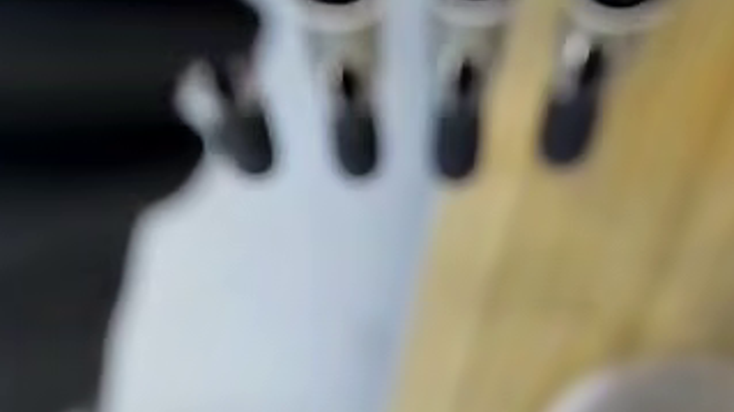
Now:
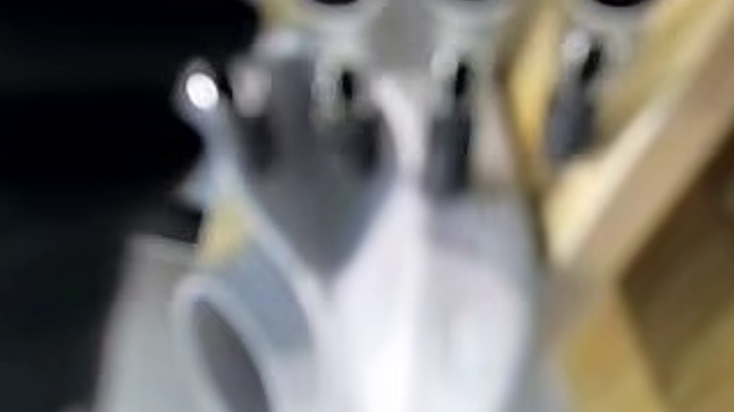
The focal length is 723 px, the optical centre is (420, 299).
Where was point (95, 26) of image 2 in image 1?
on the gripper
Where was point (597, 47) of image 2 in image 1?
on the gripper
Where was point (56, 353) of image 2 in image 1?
on the gripper
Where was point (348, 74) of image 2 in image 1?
on the gripper
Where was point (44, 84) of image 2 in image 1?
on the gripper
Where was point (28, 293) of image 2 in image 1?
on the gripper
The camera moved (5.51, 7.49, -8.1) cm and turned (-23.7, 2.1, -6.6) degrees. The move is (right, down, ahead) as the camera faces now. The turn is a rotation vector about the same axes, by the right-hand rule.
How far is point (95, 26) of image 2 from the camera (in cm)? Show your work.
In image 1: it moves with the camera, so can't triangulate
Depth: about 6.3 cm
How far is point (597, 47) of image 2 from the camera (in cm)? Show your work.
In image 1: it moves with the camera, so can't triangulate
Depth: about 10.5 cm
